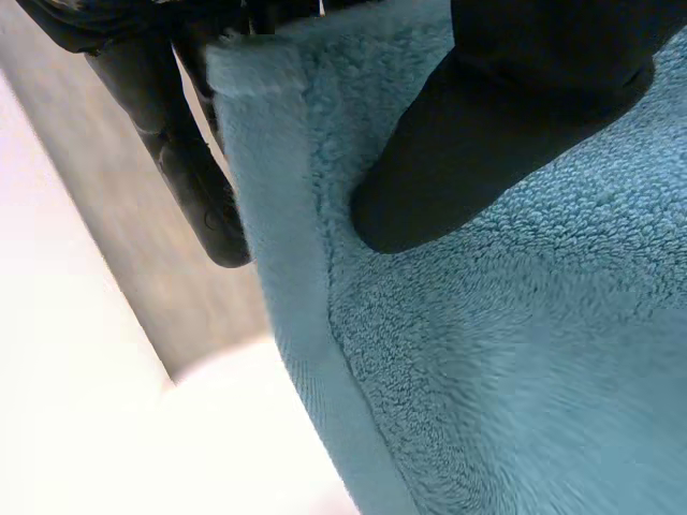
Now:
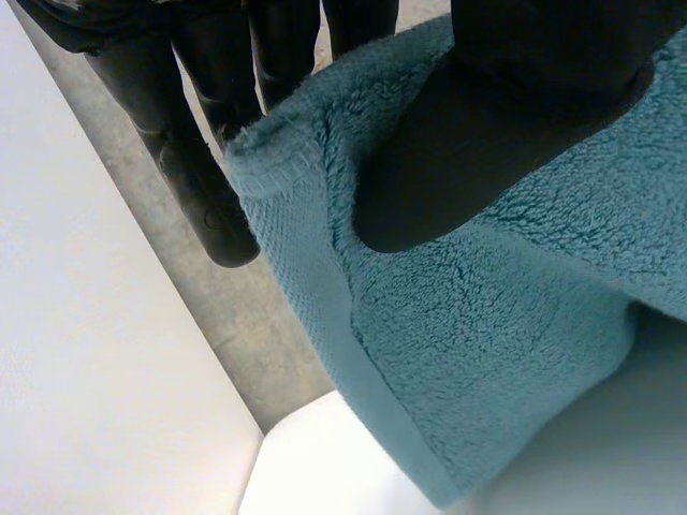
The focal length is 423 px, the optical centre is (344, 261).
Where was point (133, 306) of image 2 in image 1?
[44, 252]
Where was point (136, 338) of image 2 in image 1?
[46, 286]
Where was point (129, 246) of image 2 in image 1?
[42, 188]
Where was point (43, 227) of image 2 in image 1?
out of view
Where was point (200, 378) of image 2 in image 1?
[111, 326]
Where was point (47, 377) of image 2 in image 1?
out of view
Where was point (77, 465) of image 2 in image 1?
out of view
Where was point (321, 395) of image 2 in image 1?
[230, 349]
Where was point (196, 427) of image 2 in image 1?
[104, 374]
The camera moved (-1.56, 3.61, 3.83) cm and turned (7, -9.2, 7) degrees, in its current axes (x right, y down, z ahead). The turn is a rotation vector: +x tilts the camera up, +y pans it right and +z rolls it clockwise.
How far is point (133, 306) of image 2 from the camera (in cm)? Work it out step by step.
In image 1: (44, 252)
Lens distortion: small
Corrected for the turn = (44, 252) rotated by (-7, 9.2, -7) degrees = (138, 332)
Parallax in y = 332 - 306 = 26 px
Pixels from centre = 332 - 261 = 71 px
Depth = (focal length * move down - pixels from centre * move ahead) / parallax = (423 * 3.61 - 71 * 3.83) / 26 = (1527.03 - 271.93) / 26 = 1255.1 / 26 = 48.3 cm
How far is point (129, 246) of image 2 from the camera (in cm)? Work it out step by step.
In image 1: (42, 188)
Lens distortion: small
Corrected for the turn = (42, 188) rotated by (-7, 9.2, -7) degrees = (134, 274)
Parallax in y = 274 - 246 = 28 px
Pixels from centre = 274 - 261 = 13 px
Depth = (focal length * move down - pixels from centre * move ahead) / parallax = (423 * 3.61 - 13 * 3.83) / 28 = (1527.03 - 49.79) / 28 = 1477.24 / 28 = 52.8 cm
